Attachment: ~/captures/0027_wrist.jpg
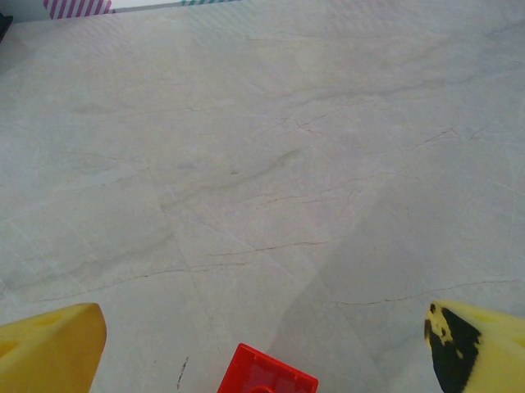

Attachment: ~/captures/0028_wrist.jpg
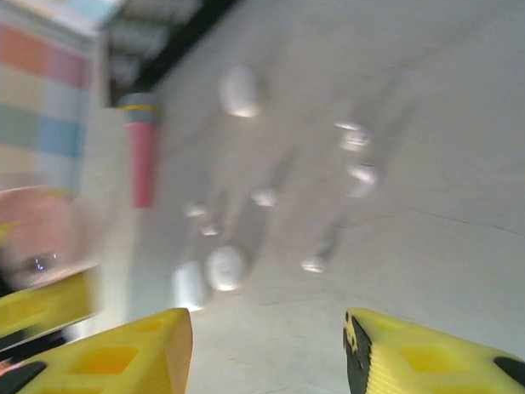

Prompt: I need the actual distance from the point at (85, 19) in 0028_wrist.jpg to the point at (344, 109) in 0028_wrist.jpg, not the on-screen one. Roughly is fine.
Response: 0.73 m

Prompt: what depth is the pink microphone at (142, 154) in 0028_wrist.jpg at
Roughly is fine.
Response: 0.52 m

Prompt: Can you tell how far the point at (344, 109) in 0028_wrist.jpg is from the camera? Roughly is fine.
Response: 0.31 m

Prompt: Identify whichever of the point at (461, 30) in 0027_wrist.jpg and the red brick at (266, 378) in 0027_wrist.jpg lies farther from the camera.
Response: The point at (461, 30) in 0027_wrist.jpg

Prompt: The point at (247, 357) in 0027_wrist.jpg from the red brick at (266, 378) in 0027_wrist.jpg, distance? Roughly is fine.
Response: 0.01 m

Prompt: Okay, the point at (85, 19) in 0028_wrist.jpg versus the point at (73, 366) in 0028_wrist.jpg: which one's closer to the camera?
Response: The point at (73, 366) in 0028_wrist.jpg

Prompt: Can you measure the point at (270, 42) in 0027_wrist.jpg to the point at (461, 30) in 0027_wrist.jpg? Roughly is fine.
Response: 0.17 m

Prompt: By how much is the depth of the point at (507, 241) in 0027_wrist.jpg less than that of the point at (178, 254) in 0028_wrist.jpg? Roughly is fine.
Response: 0.30 m

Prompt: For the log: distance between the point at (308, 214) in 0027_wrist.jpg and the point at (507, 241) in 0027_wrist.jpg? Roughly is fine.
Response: 0.10 m

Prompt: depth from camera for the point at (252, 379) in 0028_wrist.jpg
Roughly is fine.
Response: 0.34 m

